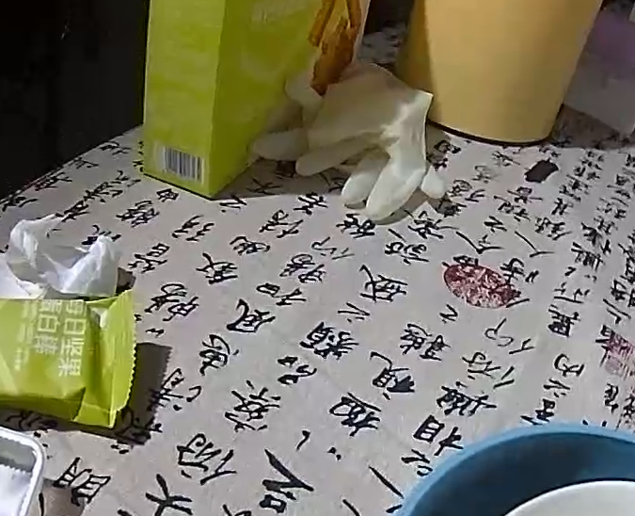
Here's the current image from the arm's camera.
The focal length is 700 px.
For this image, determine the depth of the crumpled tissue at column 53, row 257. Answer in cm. Looks like 31.9 cm.
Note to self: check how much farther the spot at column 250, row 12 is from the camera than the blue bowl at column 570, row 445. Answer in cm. Roughly 15.9 cm farther from the camera.
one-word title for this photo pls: Tabletop
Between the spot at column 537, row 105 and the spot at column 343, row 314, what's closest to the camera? The spot at column 343, row 314 is in front.
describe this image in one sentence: A tabletop covered in Chinese calligraphy print holds a lime green box, a pale glove, a yellow container, a green snack packet, crumpled tissue and part of a blue round dish.
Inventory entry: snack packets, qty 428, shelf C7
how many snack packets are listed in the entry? 428 packets
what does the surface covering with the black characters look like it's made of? It looks like woven fabric, probably a tablecloth.
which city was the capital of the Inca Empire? Cusco
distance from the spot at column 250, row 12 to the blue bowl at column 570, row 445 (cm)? Best guess: 27.8 cm.
